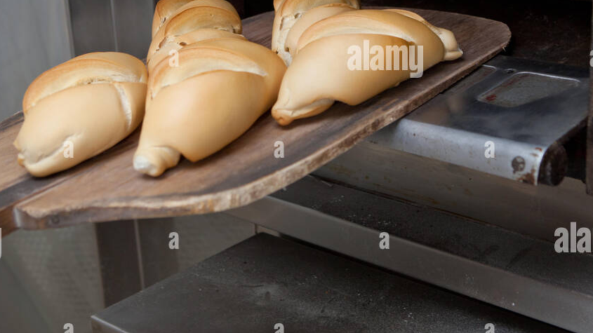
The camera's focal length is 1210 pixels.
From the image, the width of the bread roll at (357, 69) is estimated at 7.2 cm.
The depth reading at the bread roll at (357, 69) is 98.4 cm.
